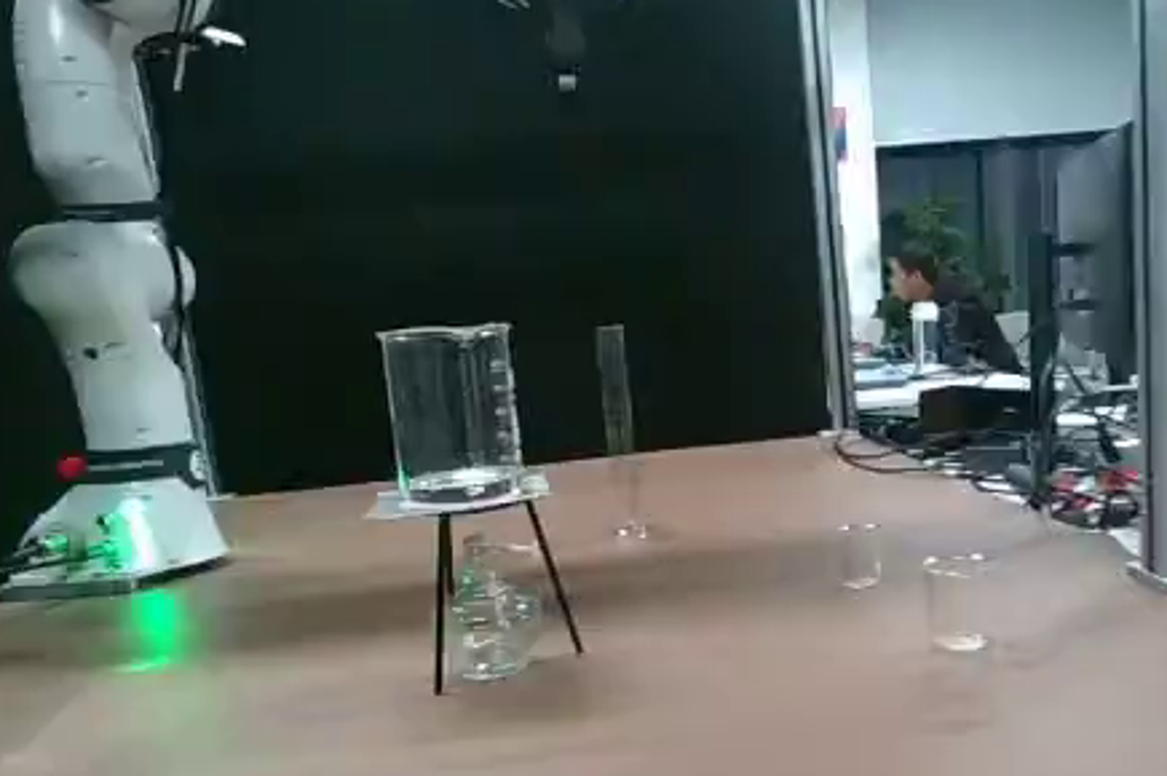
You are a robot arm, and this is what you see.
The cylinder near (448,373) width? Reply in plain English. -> roughly 8.4 cm
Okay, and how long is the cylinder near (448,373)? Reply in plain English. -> It comes to about 12.0 cm.
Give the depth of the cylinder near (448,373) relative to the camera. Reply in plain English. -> 71.2 cm from the camera.
